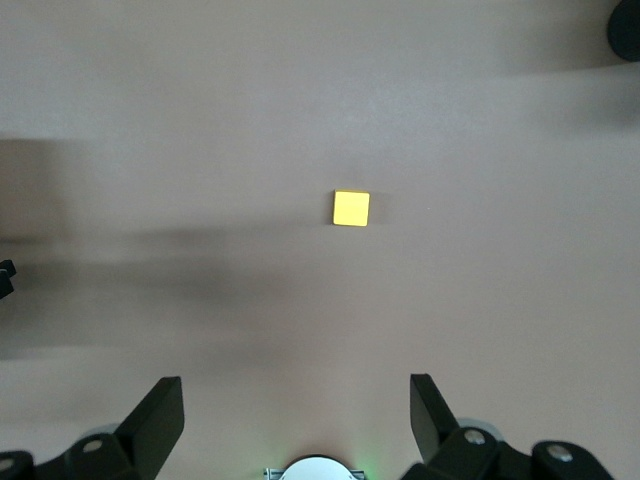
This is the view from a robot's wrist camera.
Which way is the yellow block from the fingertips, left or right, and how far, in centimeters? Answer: right by 6
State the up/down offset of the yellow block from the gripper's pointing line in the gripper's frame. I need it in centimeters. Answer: up by 6
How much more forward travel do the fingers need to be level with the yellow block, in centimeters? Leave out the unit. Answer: 42
